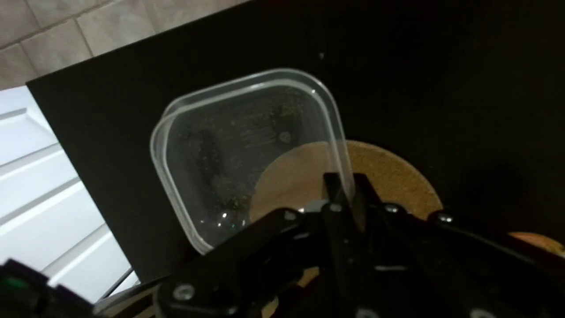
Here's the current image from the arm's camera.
Depth ordering question: the spot at pixel [204, 18] in front of the spot at pixel [291, 140] relative to the camera? Reply YES or NO.

NO

How far is the spot at pixel [352, 258] from where the picture was taken (cm)? Round it. Write numbers in words.

Nine centimetres

the depth at the spot at pixel [135, 58] (cm)? Round it. Write numbers in words.

Thirty centimetres

Check whether the distance from the camera to the spot at pixel [411, 124] exceeds 20 centimetres. Reply YES or NO.

YES

Find the depth of the spot at pixel [78, 109]. [cm] Round it. Write numbers in words.

Thirty-four centimetres

Quick one: depth of the spot at pixel [486, 61] (cm)? Round it. Write numbers in words.

Twenty-two centimetres

